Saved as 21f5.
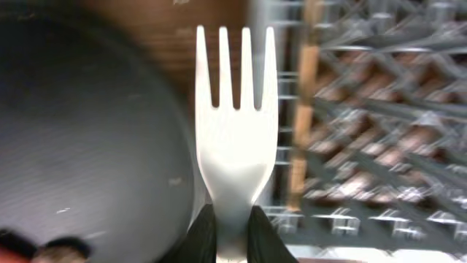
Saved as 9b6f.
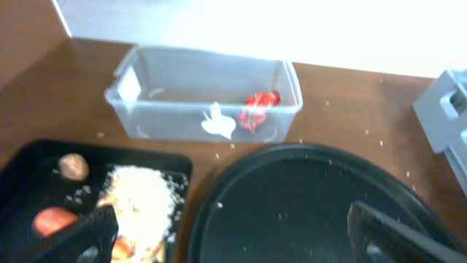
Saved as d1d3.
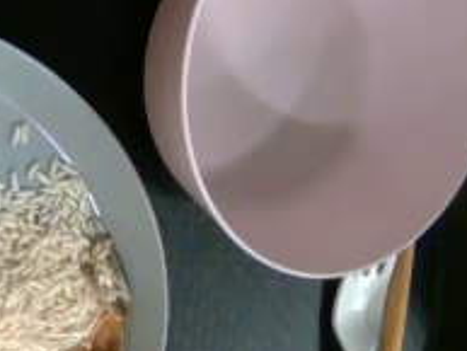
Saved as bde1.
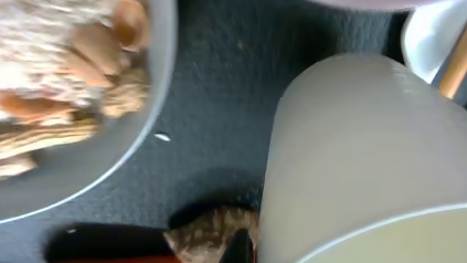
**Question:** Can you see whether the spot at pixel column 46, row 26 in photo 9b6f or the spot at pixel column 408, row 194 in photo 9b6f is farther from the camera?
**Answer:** spot at pixel column 46, row 26 in photo 9b6f

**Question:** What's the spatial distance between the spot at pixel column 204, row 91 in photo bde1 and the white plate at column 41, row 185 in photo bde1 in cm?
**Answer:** 8.0

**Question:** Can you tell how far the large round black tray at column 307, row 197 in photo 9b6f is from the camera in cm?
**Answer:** 37.0

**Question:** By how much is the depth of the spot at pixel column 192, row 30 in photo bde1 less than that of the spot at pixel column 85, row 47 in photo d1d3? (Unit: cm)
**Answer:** 11.6

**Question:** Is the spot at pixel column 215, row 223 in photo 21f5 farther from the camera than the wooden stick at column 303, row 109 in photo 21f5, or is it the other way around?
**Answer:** wooden stick at column 303, row 109 in photo 21f5

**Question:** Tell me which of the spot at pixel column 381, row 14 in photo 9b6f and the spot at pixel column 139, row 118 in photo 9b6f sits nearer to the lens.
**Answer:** spot at pixel column 139, row 118 in photo 9b6f

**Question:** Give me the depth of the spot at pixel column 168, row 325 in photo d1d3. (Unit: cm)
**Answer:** 27.9

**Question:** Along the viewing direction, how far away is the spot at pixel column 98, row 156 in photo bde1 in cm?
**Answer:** 14.7

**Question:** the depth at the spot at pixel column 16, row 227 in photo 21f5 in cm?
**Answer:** 29.6

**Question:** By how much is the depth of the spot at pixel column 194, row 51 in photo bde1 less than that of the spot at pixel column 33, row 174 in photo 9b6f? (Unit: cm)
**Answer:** 23.3

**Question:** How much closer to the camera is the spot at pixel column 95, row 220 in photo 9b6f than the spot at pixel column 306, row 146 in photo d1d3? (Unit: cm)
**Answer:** 21.4

